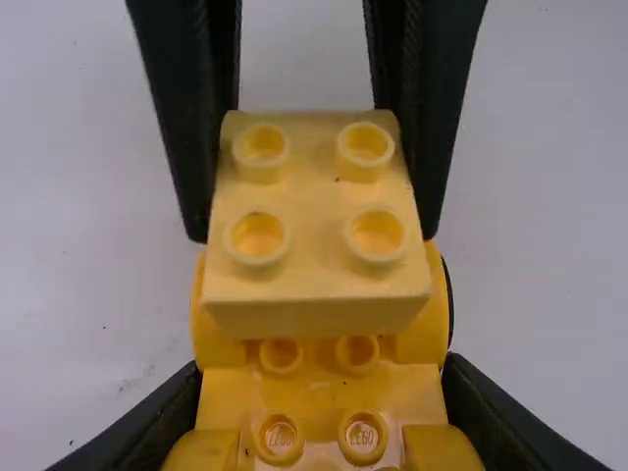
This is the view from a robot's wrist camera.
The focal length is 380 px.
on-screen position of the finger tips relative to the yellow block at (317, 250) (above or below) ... Below.
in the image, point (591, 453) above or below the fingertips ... Below.
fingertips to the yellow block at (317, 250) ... 4.7 cm.
